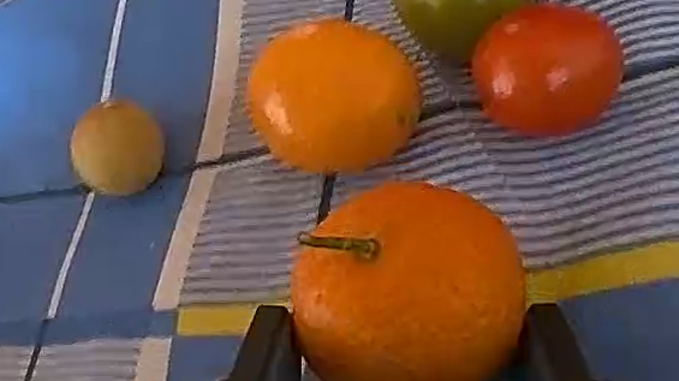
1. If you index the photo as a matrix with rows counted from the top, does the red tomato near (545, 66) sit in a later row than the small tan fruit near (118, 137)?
No.
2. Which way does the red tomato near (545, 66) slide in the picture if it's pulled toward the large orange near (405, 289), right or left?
Left.
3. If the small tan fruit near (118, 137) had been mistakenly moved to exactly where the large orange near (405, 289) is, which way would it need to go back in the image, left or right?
Left.
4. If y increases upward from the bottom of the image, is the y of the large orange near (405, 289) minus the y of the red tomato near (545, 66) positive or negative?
Negative.
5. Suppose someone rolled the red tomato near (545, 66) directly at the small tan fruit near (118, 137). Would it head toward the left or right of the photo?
Left.
